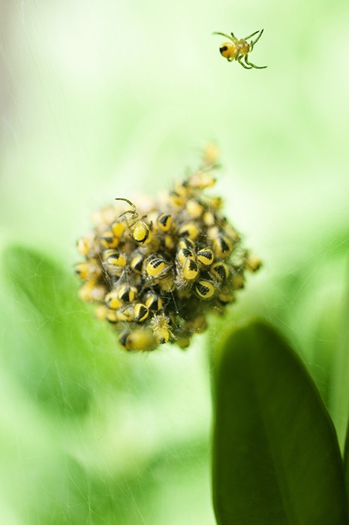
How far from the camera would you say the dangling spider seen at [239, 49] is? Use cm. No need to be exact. about 7 cm
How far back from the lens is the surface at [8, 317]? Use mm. about 70 mm
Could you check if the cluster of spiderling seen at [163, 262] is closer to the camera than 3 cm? no
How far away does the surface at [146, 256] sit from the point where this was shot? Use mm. about 63 mm
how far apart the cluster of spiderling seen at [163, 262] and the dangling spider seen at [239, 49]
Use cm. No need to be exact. about 2 cm
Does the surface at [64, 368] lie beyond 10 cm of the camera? no
